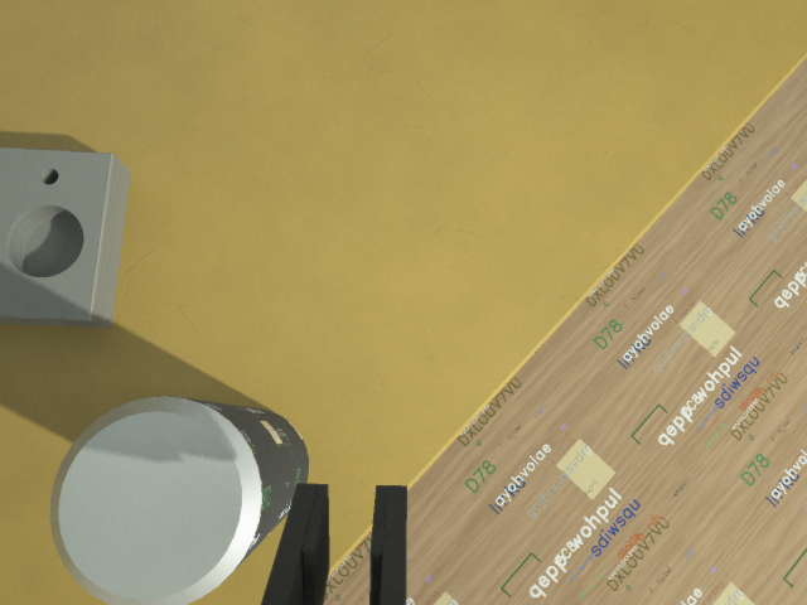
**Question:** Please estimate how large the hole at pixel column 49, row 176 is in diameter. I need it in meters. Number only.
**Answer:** 0.008

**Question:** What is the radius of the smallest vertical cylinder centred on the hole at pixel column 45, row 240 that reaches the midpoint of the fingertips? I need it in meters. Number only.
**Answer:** 0.174

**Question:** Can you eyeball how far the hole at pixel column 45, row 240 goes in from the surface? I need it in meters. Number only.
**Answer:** 0.016

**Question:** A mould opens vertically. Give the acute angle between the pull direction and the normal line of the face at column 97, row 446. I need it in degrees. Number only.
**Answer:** 0

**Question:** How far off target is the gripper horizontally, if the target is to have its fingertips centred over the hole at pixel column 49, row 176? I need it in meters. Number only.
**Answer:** 0.194

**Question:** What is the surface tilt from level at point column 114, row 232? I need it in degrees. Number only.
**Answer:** 90

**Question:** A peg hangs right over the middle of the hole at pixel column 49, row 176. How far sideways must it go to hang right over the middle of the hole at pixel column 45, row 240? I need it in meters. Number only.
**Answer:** 0.030

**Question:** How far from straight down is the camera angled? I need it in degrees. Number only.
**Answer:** 11

